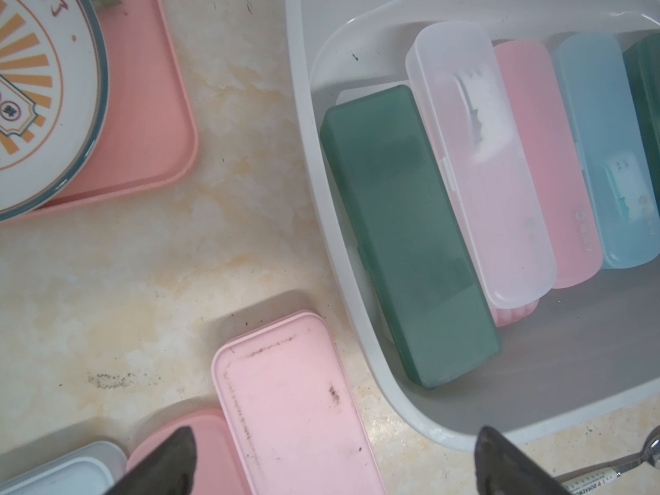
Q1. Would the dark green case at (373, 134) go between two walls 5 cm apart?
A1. no

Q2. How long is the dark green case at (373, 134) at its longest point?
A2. about 19 cm

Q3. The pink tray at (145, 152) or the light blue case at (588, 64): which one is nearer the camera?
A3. the pink tray

